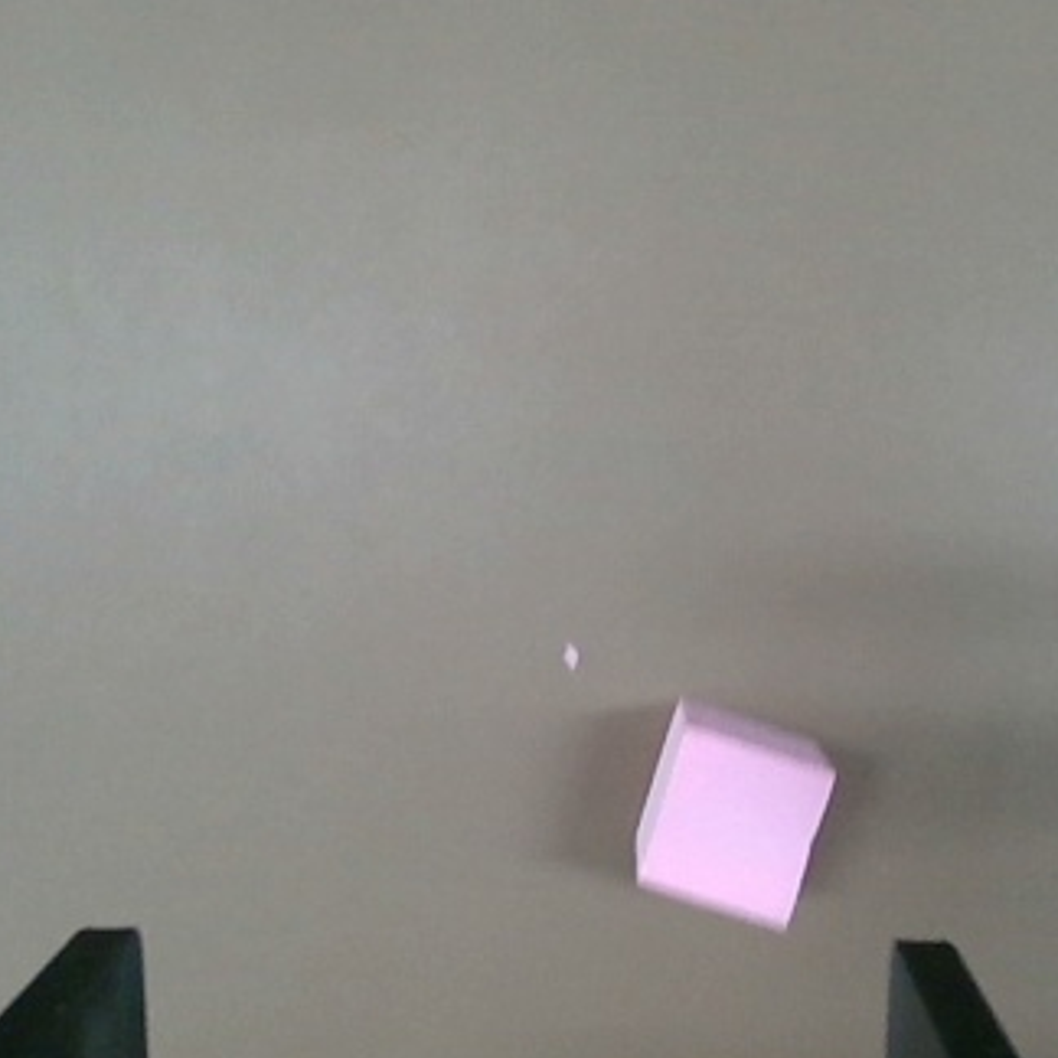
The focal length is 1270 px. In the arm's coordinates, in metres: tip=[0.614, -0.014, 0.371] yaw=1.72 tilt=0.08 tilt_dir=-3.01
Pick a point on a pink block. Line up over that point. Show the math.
Pink block: pixel (742, 788)
Where the gripper would land: (575, 665)
Offset right in the image ~ 0.063 m
Offset up in the image ~ -0.042 m
Image right, in the arm's axes = (cos(yaw), sin(yaw)) = (cos(1.72), sin(1.72)) = (-0.149, 0.989)
Image up, in the arm's axes = (-sin(yaw), cos(yaw)) = (-0.989, -0.149)
Move = offset right * image right + offset up * image up = 0.063 * (-0.149, 0.989) + (-0.042) * (-0.989, -0.149) = (0.032, 0.069) m
New position = tip + move = (0.614, -0.014) + (0.032, 0.069) = (0.646, 0.055) m
Distance to move = sqrt(0.032**2 + 0.069**2) = 0.076 m
Lined up before moving (within 0.02 m)? 0.076 >= 0.02, so no
